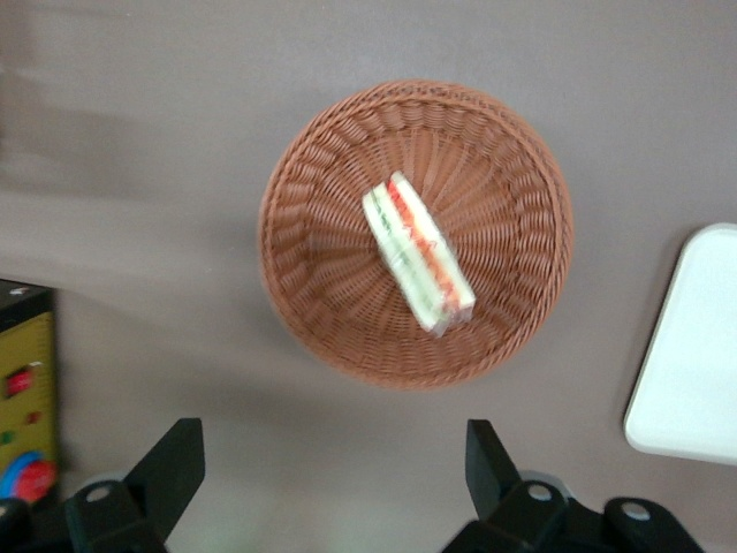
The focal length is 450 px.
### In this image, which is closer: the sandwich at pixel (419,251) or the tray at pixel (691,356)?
sandwich

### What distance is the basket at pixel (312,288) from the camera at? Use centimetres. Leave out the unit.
46.9

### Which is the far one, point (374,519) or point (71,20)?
point (374,519)

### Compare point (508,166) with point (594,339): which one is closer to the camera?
point (508,166)

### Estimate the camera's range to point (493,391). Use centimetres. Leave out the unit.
51.7

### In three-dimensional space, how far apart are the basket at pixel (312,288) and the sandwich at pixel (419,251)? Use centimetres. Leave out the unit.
14.0

